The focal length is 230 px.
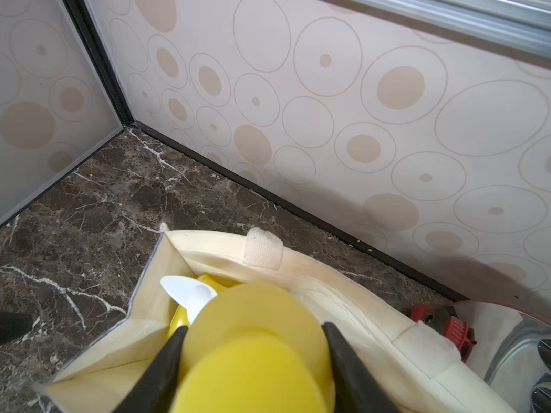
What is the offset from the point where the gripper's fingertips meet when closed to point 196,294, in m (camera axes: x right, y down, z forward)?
(-0.060, 0.020, 0.096)

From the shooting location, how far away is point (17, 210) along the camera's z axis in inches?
20.26

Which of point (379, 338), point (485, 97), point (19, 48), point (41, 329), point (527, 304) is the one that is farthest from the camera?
point (527, 304)

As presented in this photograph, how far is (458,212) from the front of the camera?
44.1cm

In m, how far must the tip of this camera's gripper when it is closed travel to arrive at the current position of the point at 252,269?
0.16

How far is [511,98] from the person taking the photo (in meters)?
0.30

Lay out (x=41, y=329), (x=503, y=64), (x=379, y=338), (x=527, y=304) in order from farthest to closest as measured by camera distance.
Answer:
1. (x=527, y=304)
2. (x=41, y=329)
3. (x=503, y=64)
4. (x=379, y=338)

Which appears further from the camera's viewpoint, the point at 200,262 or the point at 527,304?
the point at 527,304

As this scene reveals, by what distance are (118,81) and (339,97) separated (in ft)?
1.98

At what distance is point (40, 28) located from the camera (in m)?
0.43

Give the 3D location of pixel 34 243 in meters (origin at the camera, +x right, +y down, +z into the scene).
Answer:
(-0.516, 0.073, 0.449)

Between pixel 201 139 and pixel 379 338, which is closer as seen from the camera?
pixel 379 338

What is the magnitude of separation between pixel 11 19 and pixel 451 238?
0.93 meters

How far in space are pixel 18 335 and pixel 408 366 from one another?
33.9cm

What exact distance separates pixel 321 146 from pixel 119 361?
431mm

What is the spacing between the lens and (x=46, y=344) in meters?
0.37

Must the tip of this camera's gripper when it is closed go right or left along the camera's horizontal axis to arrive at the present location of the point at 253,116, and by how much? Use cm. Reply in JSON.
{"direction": "left", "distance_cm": 4.2}

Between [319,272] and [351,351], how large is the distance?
6.14 inches

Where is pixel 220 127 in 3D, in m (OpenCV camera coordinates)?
(-0.136, -0.182, 0.557)

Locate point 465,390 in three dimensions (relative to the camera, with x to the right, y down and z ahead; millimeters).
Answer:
(151, 138, 201)

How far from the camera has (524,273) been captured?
1.527 feet

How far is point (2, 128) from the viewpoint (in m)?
0.44

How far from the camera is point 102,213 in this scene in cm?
50.6

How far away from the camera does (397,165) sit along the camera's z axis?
1.400 feet

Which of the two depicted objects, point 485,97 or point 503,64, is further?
point 485,97

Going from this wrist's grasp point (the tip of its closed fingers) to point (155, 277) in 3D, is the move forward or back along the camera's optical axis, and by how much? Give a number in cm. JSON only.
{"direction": "forward", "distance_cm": 10.9}

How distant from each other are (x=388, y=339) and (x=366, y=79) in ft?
1.03
